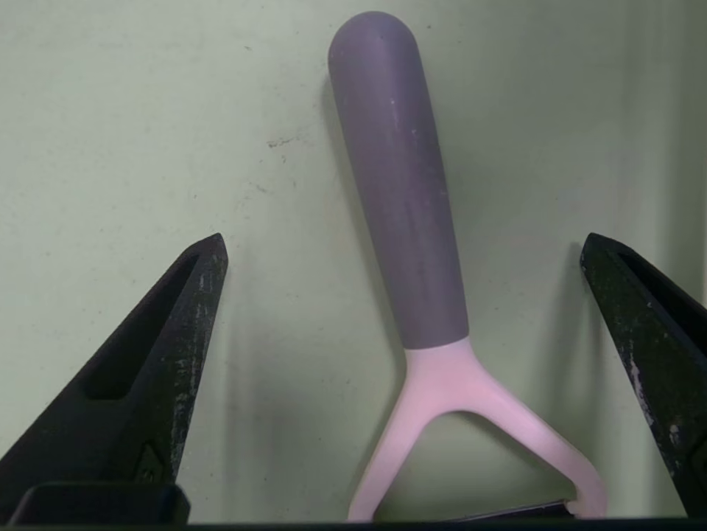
**Where in the image do you see a peeler, and how far from the camera (in metres)? Format: JSON**
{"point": [406, 222], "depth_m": 0.111}

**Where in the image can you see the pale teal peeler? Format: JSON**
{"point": null}

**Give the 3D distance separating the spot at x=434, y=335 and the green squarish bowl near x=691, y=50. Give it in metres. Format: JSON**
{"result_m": null}

